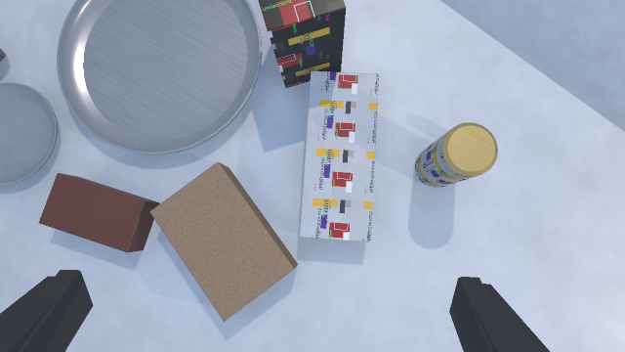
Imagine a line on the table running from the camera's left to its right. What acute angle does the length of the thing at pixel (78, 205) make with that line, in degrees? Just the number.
17
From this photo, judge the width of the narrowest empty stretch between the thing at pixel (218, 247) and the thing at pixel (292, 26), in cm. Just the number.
12.9
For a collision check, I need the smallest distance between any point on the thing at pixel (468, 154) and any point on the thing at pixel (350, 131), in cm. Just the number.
5.6
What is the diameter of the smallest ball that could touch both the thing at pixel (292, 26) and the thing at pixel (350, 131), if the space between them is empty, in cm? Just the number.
0.6
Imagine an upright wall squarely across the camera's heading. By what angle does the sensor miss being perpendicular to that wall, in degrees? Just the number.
7
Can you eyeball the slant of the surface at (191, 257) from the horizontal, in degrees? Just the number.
0
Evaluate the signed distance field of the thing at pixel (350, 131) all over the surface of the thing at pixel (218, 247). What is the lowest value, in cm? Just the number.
2.5
